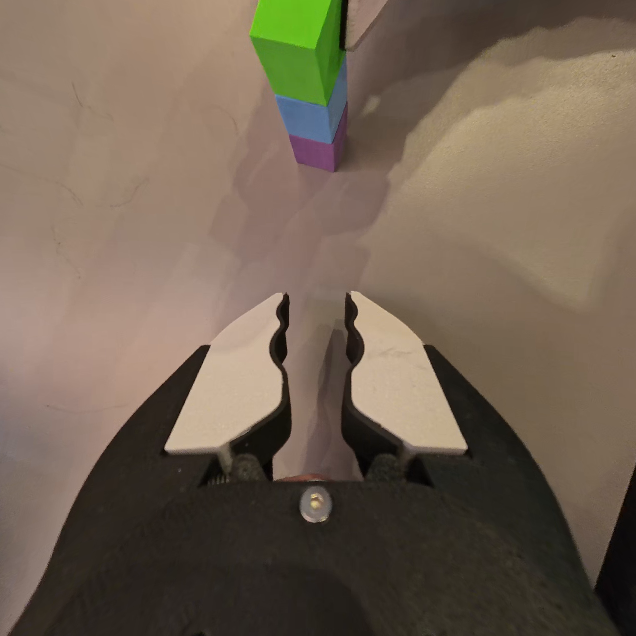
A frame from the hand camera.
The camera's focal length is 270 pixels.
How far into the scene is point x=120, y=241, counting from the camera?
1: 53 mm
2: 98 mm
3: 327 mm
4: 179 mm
4: 179 mm
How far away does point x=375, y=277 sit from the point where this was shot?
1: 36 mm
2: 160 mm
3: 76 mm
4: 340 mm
2: 160 mm
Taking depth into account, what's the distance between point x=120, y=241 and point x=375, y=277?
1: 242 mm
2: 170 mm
2: 170 mm
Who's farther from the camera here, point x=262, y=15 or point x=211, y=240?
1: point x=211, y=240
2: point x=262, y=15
1: point x=211, y=240
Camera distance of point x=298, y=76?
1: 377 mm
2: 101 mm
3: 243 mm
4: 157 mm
2: 101 mm
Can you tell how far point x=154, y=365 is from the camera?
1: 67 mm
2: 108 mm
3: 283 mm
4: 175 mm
4: 175 mm
